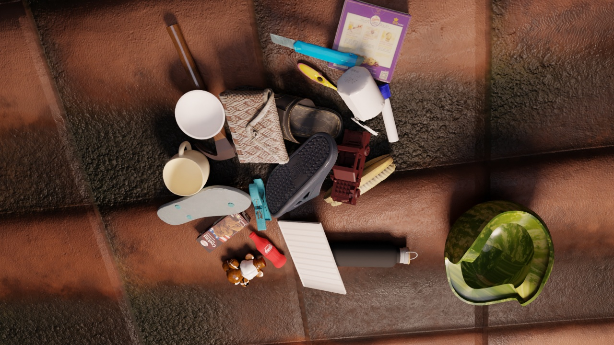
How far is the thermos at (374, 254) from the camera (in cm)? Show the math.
Opposite edges: (332, 253), (417, 255)
Real size across the line of sight ≈ 21.7 cm
Size in pixels = √((417 - 332)² + (255 - 253)²) = 85 px
Focal length ≈ 440 px
Distance = focal length · real size / size in pixels = 440 · 21.7 / 85 = 112.3 cm
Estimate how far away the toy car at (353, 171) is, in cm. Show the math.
Opposite edges: (357, 131), (341, 202)
Real size across the line of sight ≈ 16.6 cm
Size in pixels = √((357 - 341)² + (202 - 131)²) = 73 px
Distance = focal length · real size / size in pixels = 440 · 16.6 / 73 = 100.1 cm
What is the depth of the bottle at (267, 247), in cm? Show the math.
Opposite edges: (250, 233), (283, 265)
Real size across the line of sight ≈ 12.0 cm
Size in pixels = √((283 - 250)² + (265 - 233)²) = 46 px
Distance = focal length · real size / size in pixels = 440 · 12.0 / 46 = 114.8 cm
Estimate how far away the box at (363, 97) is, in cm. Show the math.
Opposite edges: (346, 70), (374, 117)
Real size across the line of sight ≈ 12.1 cm
Size in pixels = √((374 - 346)² + (117 - 70)²) = 55 px
Distance = focal length · real size / size in pixels = 440 · 12.1 / 55 = 96.8 cm
